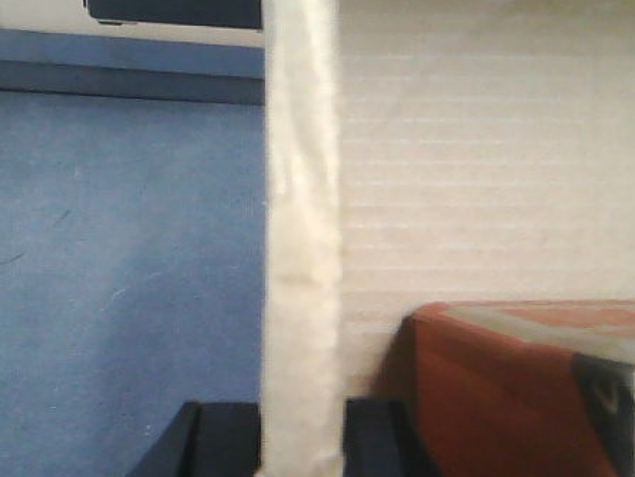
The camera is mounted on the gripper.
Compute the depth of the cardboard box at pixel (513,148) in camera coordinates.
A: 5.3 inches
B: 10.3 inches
B: 10.3 inches
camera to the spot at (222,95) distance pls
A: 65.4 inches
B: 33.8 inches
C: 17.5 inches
B: 33.8 inches
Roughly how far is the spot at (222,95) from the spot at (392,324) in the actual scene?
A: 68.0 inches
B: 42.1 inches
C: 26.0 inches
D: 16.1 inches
C: 26.0 inches
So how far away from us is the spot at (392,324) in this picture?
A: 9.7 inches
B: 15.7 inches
A: 9.7 inches
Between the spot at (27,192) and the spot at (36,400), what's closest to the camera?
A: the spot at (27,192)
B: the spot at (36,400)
B: the spot at (36,400)
